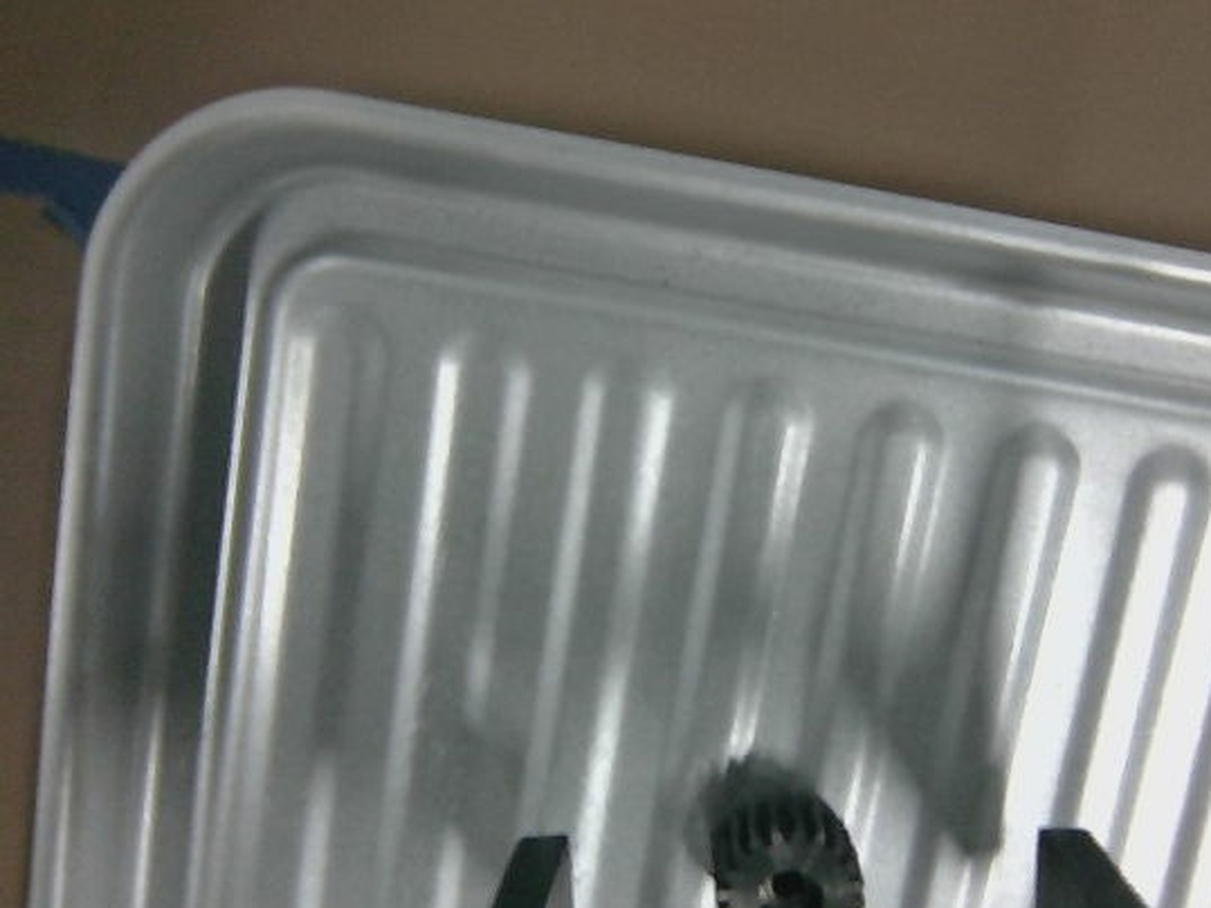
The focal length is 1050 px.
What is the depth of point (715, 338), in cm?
14.9
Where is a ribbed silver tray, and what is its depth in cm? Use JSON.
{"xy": [526, 475], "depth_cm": 15.0}
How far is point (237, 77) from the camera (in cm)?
14.3
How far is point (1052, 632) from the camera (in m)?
0.157
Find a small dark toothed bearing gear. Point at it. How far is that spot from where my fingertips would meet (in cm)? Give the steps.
Where the fingertips would meet: pixel (800, 879), depth: about 16.0 cm
Small dark toothed bearing gear: pixel (787, 861), depth: about 14.8 cm
Ahead = object depth - fingertip depth = 14.8 - 16.0 = -1.2 cm
Right of the fingertips: about -0.3 cm
Down from the fingertips: about -0.7 cm
Straight-line distance = sqrt(ahead^2 + right^2 + down^2) = sqrt((-1.2)^2 + (-0.3)^2 + (-0.7)^2) = 1.4 cm
